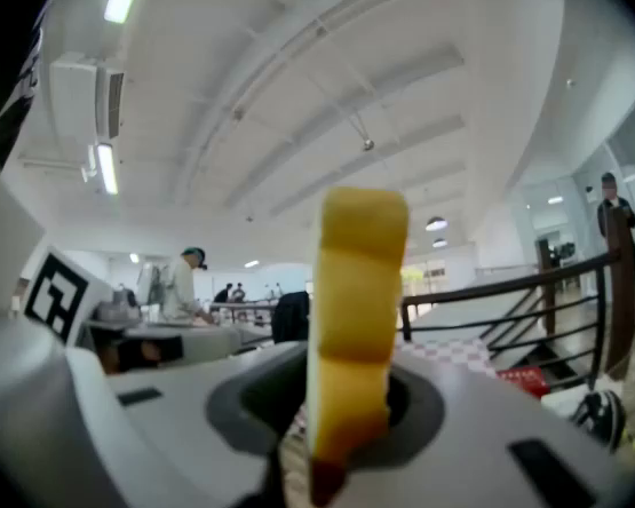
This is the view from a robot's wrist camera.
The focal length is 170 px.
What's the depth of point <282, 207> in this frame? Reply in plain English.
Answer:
From the viewpoint of this photo, point <282, 207> is 4.87 m away.
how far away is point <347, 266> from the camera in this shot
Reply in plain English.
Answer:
Point <347, 266> lies at roughly 0.06 m from the camera.
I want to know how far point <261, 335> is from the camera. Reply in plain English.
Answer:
Point <261, 335> lies at roughly 1.46 m from the camera.
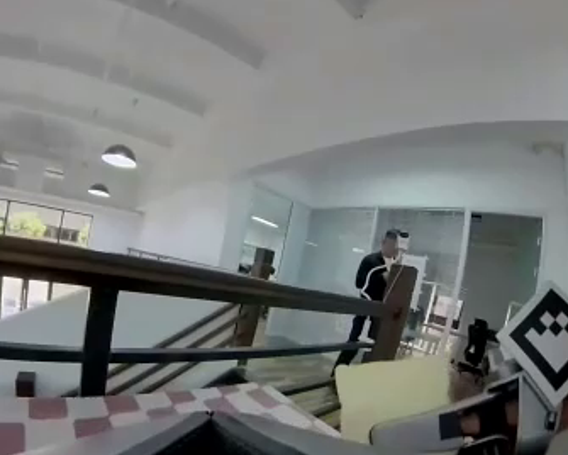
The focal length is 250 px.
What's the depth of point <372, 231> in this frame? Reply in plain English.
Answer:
From the viewpoint of this photo, point <372, 231> is 3.89 m away.
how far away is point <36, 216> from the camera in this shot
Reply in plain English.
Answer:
Point <36, 216> lies at roughly 4.16 m from the camera.
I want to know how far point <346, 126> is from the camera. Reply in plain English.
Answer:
Point <346, 126> lies at roughly 2.20 m from the camera.
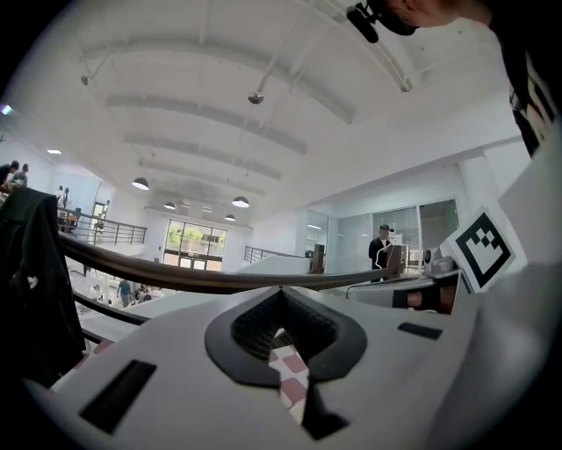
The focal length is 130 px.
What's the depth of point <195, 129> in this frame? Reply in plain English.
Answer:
From the viewpoint of this photo, point <195, 129> is 2.52 m away.
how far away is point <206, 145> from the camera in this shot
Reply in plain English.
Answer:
Point <206, 145> lies at roughly 3.12 m from the camera.
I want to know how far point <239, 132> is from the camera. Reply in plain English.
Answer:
Point <239, 132> lies at roughly 2.70 m from the camera.
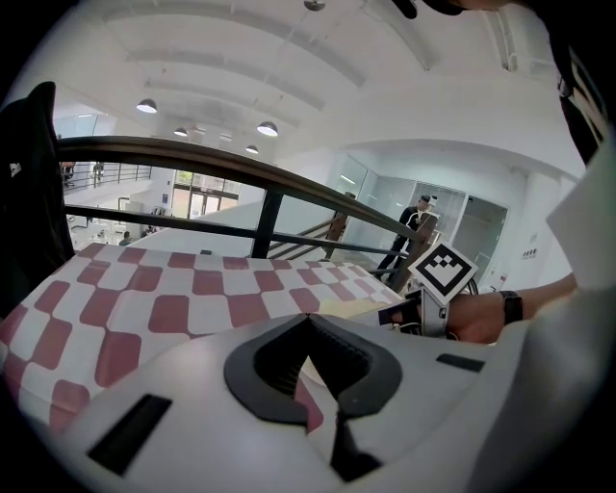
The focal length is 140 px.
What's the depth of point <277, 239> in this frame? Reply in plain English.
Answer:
From the viewpoint of this photo, point <277, 239> is 0.55 m away.
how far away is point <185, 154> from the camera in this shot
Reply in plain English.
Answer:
Point <185, 154> lies at roughly 0.28 m from the camera.
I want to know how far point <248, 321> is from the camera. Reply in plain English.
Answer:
Point <248, 321> lies at roughly 0.23 m from the camera.
